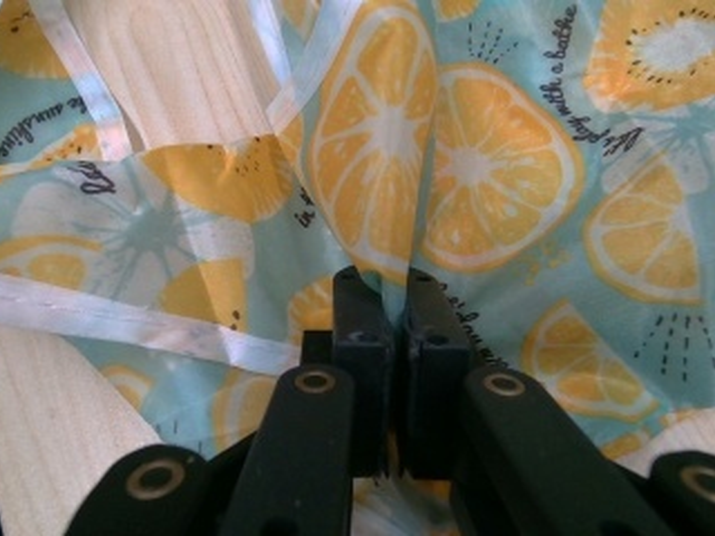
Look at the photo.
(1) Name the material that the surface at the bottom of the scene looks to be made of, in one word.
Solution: Wood
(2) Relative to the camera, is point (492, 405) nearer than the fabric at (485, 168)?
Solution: yes
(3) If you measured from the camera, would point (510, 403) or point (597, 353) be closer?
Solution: point (510, 403)
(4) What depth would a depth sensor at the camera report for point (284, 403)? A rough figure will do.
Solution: about 7 cm
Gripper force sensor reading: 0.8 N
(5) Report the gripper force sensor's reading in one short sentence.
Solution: The gripper force sensor reads 0.8 N.
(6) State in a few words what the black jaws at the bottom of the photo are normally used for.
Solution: Gripping and holding objects
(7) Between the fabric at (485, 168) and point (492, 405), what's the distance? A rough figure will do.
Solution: about 8 cm
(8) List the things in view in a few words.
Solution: Fruit-print cloth, black gripper, pale tabletop
